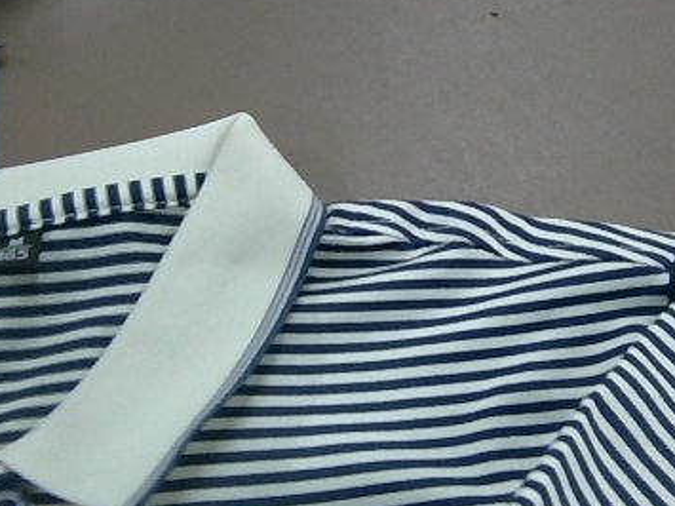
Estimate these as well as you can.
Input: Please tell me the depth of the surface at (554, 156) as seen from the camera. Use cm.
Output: 29.4
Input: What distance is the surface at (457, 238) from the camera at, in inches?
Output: 10.8
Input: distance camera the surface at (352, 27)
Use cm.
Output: 32.6
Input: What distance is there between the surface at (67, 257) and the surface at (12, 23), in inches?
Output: 4.2
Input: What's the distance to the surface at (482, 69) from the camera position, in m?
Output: 0.314
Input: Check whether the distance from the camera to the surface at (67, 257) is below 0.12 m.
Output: No
